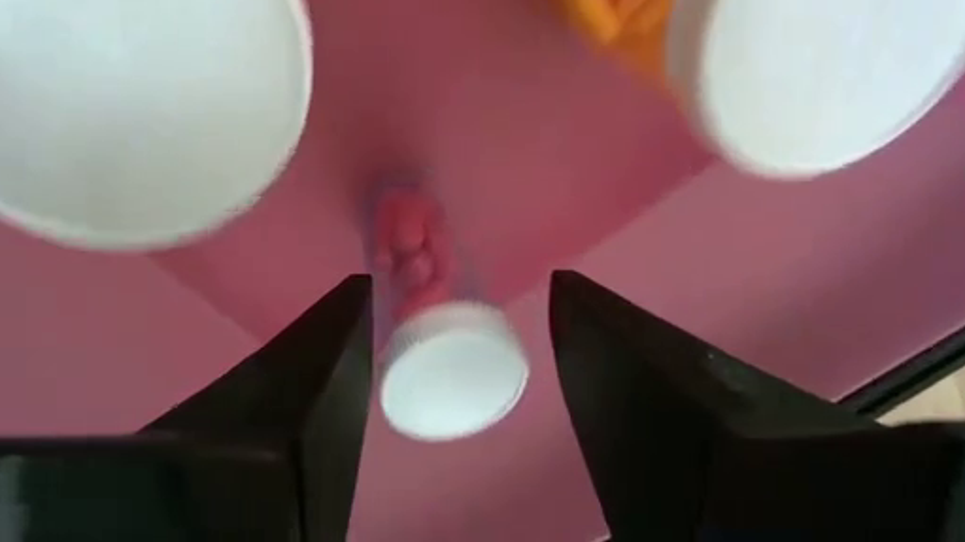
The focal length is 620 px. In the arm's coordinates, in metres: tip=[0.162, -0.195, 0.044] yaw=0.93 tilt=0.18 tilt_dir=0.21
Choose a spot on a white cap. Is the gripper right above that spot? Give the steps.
White cap: pixel (454, 376)
Where the gripper would land: (476, 303)
Error right in the picture ≈ -0.007 m
Error up in the picture ≈ -0.002 m
Picture right, in the arm's axes = (cos(yaw), sin(yaw)) = (cos(0.93), sin(0.93)) = (0.598, 0.802)
Picture up, in the arm's axes = (-sin(yaw), cos(yaw)) = (-0.802, 0.598)
Move = error right × picture right + error up × picture up = -0.007 × (0.598, 0.802) + (-0.002) × (-0.802, 0.598) = (-0.003, -0.007) m
Goal = tip + move = (0.162, -0.195) + (-0.003, -0.007) = (0.159, -0.202) m
Distance to move = √((-0.003)² + (-0.007)²) = 0.008 m
Lined up (within 0.02 m)? 0.008 < 0.02, so yes
